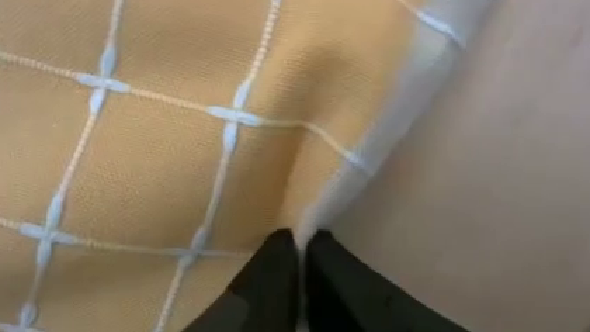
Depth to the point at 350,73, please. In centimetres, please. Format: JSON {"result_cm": 10.2}
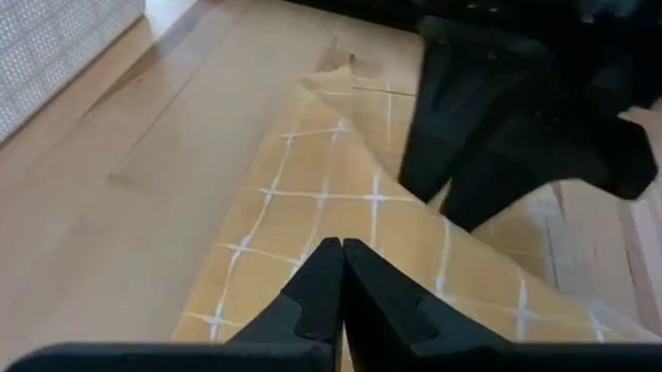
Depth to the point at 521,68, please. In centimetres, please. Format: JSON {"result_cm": 15.1}
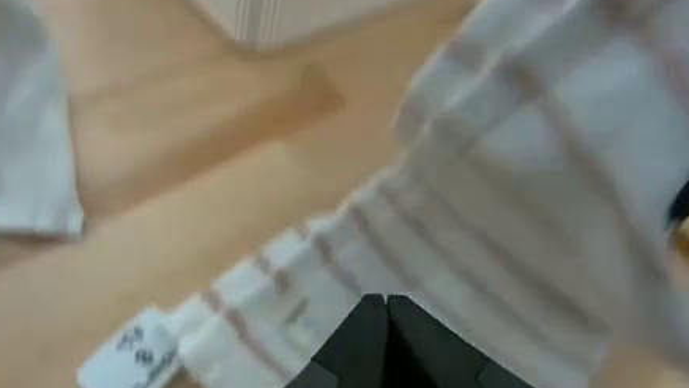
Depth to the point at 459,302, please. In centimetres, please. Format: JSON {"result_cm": 28.2}
